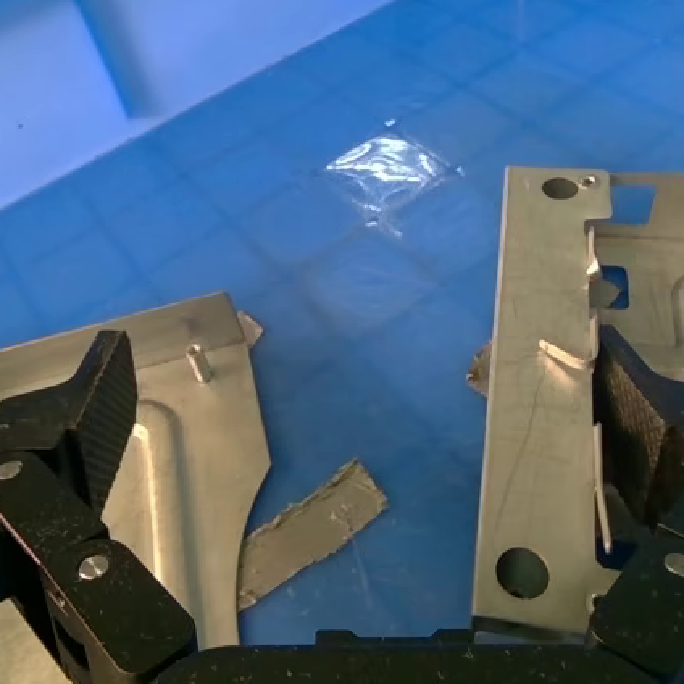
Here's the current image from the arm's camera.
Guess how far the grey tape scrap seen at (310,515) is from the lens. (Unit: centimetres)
I'd estimate 14.9 cm.
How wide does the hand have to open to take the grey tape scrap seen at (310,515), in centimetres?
About 1.3 cm, judging by the image.
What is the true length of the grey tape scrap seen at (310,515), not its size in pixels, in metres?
Roughly 0.035 m at its longest.
